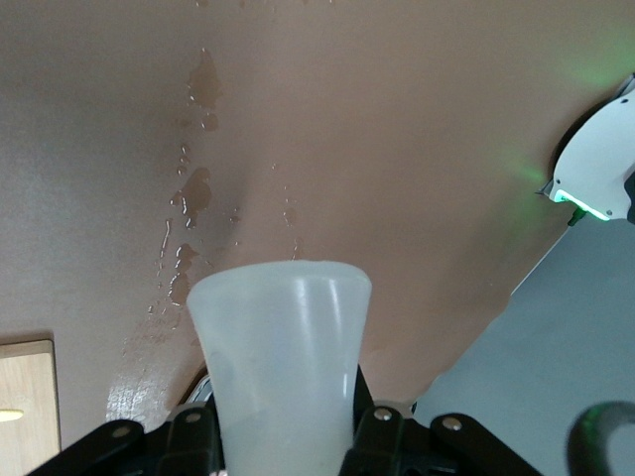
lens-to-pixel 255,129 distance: 0.321 metres.
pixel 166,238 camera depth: 0.355 metres.
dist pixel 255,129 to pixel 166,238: 0.131 metres.
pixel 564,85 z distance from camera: 0.451 metres.
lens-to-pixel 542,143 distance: 0.509 metres.
